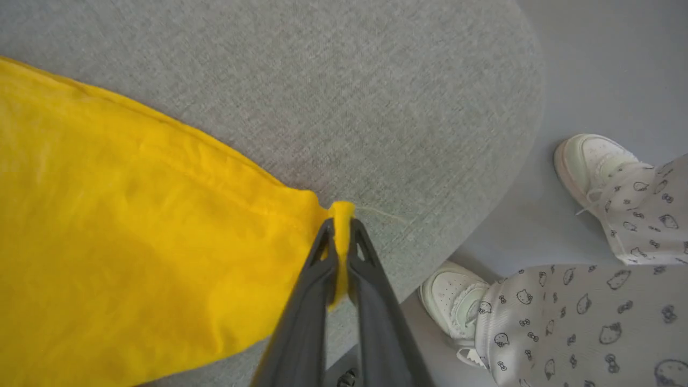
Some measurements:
> dist point (198, 266) to point (141, 249) (meters)?
0.027 metres
> dist point (611, 89) to point (67, 275) (meters)?
0.745 metres
> dist point (595, 202) to point (551, 174) (meters)?
0.080 metres
> Tell me if point (551, 174) is nearer to the camera than 1 metre. Return a boolean.
true
> Which has more distance from the camera: point (611, 89) or point (193, 272)?
point (611, 89)
> Determine whether point (67, 275) or point (595, 202) is closer to the camera.
point (67, 275)
